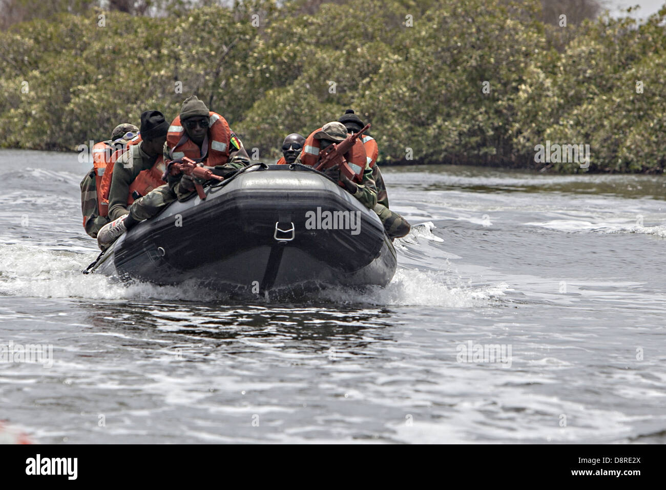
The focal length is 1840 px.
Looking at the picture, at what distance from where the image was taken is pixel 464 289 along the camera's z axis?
15414mm

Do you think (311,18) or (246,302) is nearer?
(246,302)

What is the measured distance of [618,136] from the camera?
164ft

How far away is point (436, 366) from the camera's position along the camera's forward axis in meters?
9.50

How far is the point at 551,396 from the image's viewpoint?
837cm

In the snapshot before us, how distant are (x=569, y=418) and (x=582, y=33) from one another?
55723 mm

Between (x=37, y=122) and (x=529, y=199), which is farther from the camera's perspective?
(x=37, y=122)

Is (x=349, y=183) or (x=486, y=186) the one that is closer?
(x=349, y=183)

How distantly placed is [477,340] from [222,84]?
2251 inches

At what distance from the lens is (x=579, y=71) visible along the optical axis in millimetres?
54187

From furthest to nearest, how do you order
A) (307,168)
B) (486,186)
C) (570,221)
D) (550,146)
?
1. (550,146)
2. (486,186)
3. (570,221)
4. (307,168)

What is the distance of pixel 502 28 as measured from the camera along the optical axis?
56437mm

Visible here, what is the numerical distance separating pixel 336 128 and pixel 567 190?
1029 inches

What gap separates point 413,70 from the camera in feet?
192

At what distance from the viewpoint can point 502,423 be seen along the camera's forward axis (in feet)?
24.9

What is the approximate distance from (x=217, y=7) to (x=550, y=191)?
29974 millimetres

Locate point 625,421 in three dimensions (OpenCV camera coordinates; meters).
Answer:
(1.22, 0.74, 7.69)

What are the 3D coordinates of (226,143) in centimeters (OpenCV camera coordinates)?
(-78, -74, 1341)

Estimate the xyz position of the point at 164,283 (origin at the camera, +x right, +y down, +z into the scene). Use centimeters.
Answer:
(-122, 28, 1332)

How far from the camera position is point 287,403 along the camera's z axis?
8047 mm

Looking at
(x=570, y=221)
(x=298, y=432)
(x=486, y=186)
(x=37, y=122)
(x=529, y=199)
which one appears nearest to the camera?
(x=298, y=432)

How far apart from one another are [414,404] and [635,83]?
4326 cm
